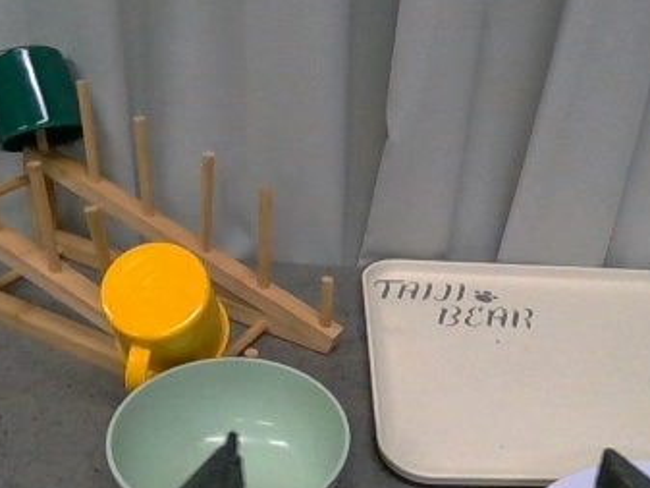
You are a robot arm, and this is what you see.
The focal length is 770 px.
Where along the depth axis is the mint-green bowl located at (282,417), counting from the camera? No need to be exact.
48cm

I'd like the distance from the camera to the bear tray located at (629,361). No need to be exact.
62cm

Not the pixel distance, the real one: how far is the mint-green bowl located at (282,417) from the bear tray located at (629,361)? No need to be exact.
31cm

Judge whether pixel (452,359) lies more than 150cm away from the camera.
no

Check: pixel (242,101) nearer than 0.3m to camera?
no

